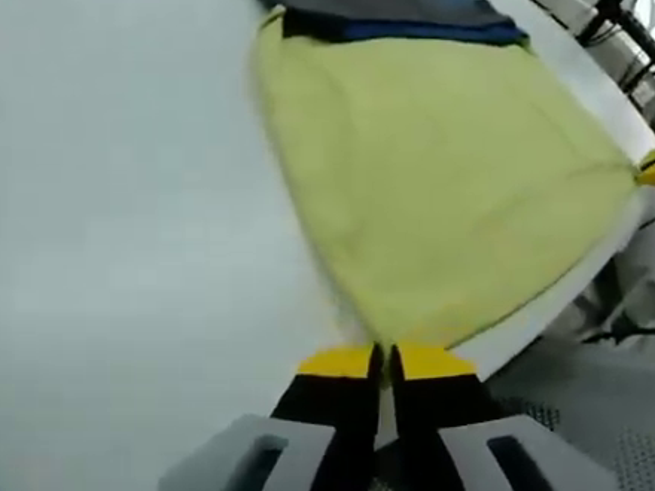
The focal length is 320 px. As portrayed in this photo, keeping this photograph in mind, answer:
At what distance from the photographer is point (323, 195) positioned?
0.155m

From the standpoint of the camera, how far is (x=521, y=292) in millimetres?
154

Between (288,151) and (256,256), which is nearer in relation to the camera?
(256,256)

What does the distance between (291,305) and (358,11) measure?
24.6 centimetres

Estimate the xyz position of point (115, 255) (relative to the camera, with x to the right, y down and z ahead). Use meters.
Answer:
(-0.102, 0.008, 0.126)

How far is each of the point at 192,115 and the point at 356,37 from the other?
144mm

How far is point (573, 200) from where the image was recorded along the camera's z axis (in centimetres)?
19.0

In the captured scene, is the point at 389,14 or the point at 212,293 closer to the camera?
the point at 212,293

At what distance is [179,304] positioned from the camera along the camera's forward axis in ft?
0.411

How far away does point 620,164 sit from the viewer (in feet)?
0.749

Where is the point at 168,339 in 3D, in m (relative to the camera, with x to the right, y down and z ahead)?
(-0.069, 0.041, 0.119)

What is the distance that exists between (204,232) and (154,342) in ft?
0.182

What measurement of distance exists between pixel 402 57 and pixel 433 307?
19.4cm

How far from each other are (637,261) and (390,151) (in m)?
0.818

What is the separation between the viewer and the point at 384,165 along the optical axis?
0.553 ft

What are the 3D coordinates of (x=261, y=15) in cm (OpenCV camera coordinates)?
(-6.5, -18.8, 21.1)

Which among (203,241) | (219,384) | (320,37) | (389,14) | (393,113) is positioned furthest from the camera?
(389,14)

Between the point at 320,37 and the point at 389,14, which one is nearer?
the point at 320,37

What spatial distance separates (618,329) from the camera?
58.2 centimetres

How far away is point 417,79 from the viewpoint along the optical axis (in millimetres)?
206

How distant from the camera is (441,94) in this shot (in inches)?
8.04

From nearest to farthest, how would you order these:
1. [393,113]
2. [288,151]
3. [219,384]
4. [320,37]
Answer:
[219,384], [288,151], [393,113], [320,37]
